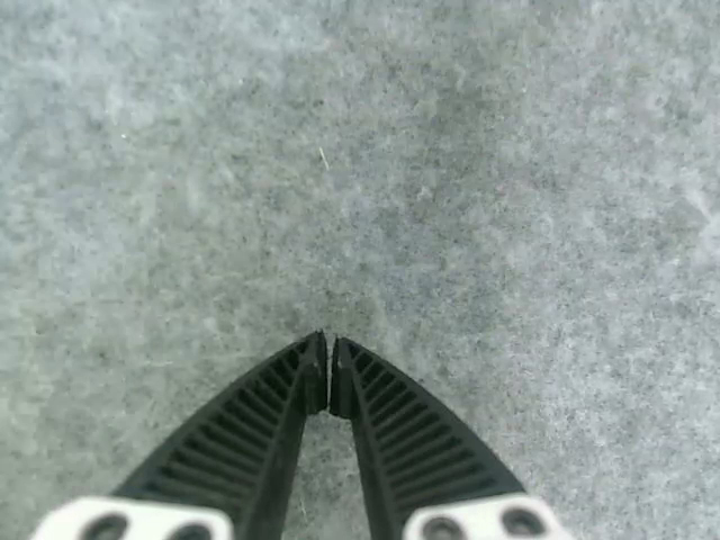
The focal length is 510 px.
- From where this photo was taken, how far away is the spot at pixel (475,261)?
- Approximately 14.0 cm
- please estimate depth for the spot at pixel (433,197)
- Approximately 13.8 cm
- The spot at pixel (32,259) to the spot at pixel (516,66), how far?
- Approximately 13.4 cm
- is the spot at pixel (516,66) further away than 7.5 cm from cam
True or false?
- True
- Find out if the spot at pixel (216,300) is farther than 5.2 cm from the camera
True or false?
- True
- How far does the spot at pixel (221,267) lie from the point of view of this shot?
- Approximately 12.5 cm
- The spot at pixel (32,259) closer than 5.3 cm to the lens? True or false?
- False
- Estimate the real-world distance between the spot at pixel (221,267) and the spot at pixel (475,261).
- Approximately 6.7 cm
